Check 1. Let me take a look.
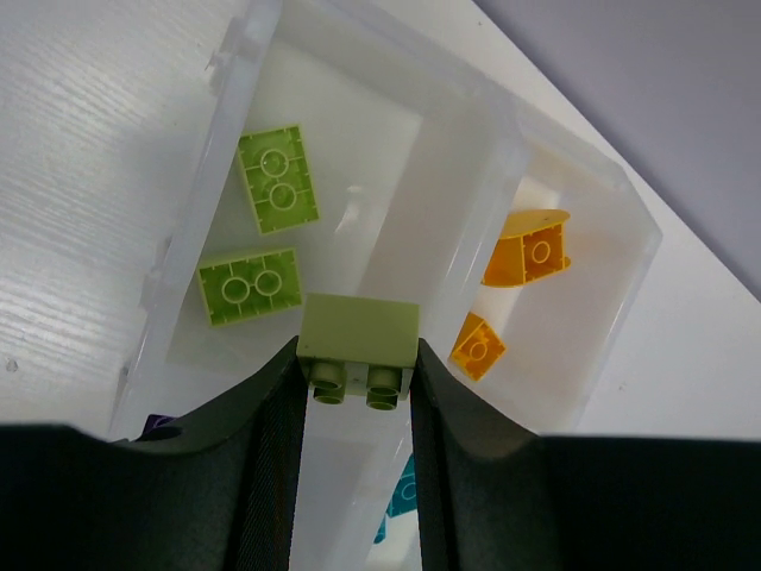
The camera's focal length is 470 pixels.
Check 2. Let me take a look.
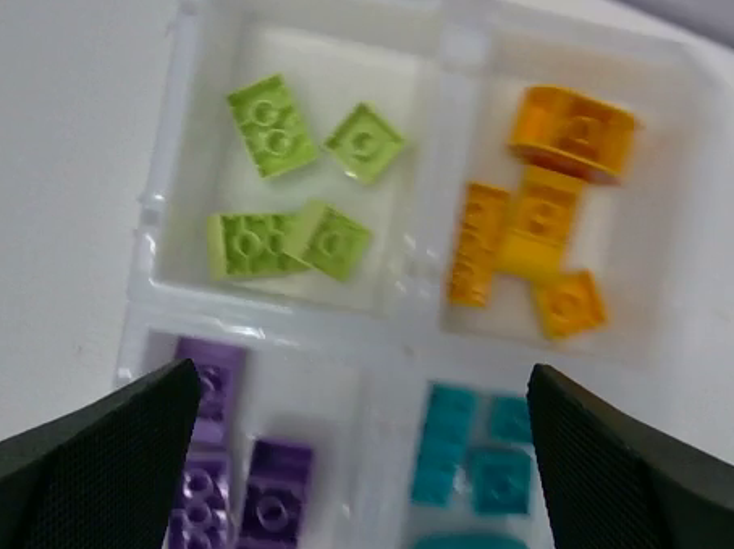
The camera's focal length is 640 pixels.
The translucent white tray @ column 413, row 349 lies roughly 14 cm from the fingertips.
